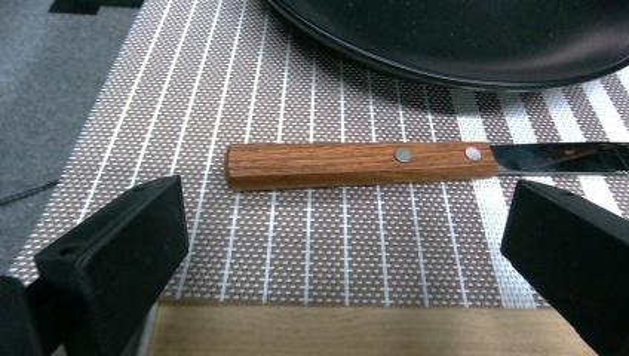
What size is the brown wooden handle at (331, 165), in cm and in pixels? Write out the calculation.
Physical size ≈ 9.6 cm
Edges: (226, 167), (494, 163)
Size in the image = √((494 - 226)² + (167 - 163)²) = 268 px
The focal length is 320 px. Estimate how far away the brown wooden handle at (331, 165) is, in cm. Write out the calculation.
Depth = focal length · physical size / size in the image = 320 · 9.6 / 268 = 11.5 cm
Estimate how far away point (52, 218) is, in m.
0.108
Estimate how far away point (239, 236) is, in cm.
10.9
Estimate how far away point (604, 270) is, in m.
0.063
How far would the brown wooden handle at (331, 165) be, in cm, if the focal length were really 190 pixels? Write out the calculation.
Depth = focal length · physical size / size in the image = 190 · 9.6 / 268 = 6.8 cm
